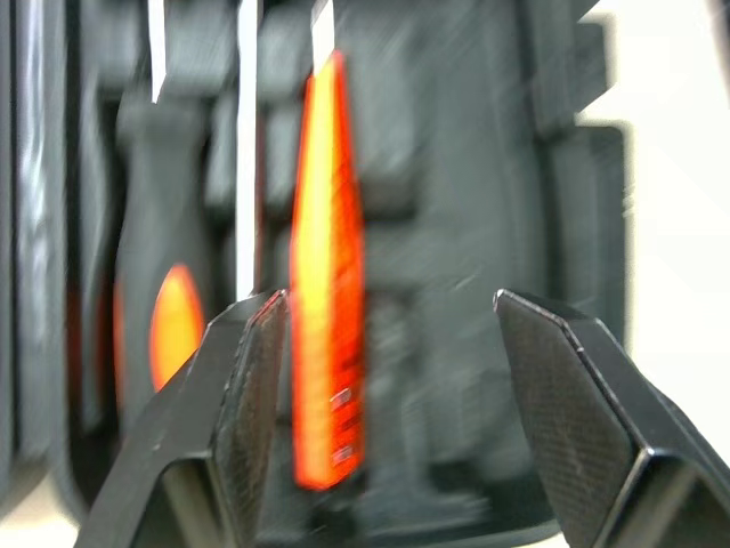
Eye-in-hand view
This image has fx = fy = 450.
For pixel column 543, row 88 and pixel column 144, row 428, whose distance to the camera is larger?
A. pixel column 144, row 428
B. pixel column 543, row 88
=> B
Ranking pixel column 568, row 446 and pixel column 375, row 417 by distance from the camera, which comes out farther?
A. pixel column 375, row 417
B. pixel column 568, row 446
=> A
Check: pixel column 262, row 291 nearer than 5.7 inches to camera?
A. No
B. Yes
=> B
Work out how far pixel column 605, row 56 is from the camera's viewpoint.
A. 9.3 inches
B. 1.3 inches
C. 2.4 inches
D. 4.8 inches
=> D
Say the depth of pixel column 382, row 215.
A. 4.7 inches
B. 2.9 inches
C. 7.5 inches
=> A
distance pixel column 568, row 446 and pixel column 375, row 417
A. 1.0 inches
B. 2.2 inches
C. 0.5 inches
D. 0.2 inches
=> B
